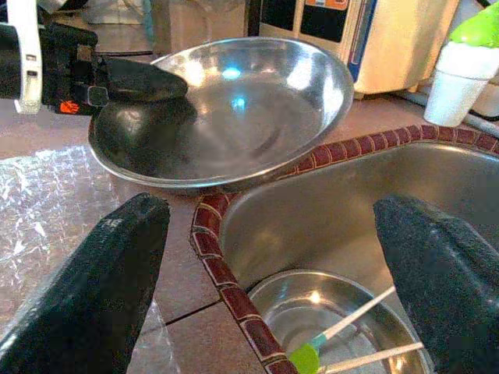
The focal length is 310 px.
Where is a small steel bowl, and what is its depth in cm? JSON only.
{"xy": [266, 97], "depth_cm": 26.0}
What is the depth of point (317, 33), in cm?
37.2
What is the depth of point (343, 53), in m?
0.348
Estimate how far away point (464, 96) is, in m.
0.313
